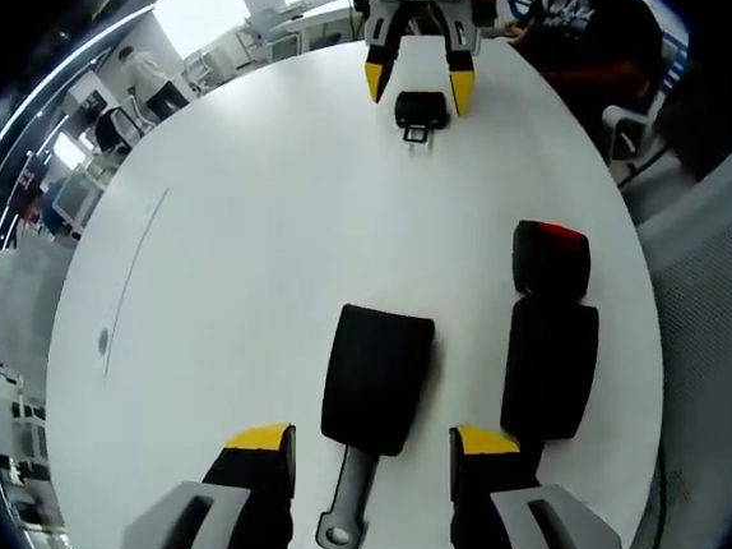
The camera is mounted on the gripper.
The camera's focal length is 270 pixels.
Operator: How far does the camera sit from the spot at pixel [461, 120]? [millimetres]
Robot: Roughly 240 mm from the viewpoint.
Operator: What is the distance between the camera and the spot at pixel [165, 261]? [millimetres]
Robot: Approximately 248 mm.
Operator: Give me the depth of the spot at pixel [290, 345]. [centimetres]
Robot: Its depth is about 17.4 cm.
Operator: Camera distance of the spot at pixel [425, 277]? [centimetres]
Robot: Looks like 17.5 cm.
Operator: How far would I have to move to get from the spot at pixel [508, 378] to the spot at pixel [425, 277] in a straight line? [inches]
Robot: Roughly 3.3 in.
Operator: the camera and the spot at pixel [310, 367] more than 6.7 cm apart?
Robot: yes
